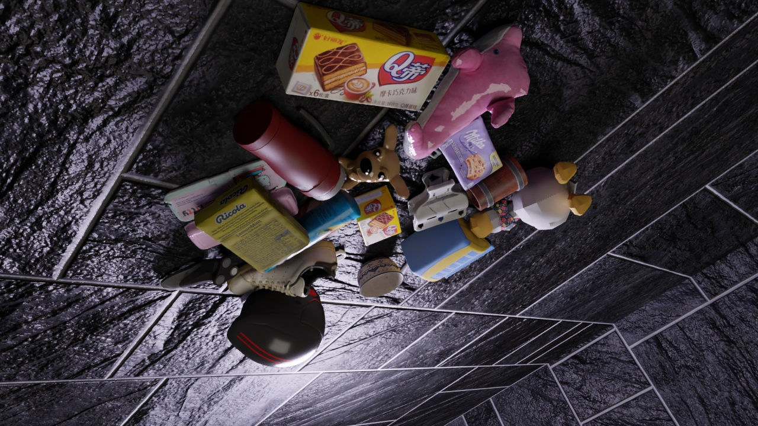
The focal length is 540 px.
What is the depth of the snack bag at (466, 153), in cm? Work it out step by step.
Edges: (459, 131), (486, 177)
Real size across the view ≈ 10.2 cm
Size in the image = sqrt((486 - 459)^2 + (177 - 131)^2) = 53 px
Distance from the camera = focal length * real size / size in the image = 540 * 10.2 / 53 = 103.9 cm
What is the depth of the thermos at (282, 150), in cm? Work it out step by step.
Edges: (239, 112), (338, 192)
Real size across the view ≈ 20.4 cm
Size in the image = sqrt((338 - 239)^2 + (192 - 112)^2) = 127 px
Distance from the camera = focal length * real size / size in the image = 540 * 20.4 / 127 = 86.7 cm
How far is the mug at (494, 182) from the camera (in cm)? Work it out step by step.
Edges: (474, 206), (520, 164)
Real size across the view ≈ 13.3 cm
Size in the image = sqrt((520 - 474)^2 + (206 - 164)^2) = 62 px
Distance from the camera = focal length * real size / size in the image = 540 * 13.3 / 62 = 115.8 cm
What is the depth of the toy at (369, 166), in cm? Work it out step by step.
Edges: (396, 126), (396, 193)
Real size across the view ≈ 11.9 cm
Size in the image = 193 - 126 = 67 px
Distance from the camera = focal length * real size / size in the image = 540 * 11.9 / 67 = 95.9 cm
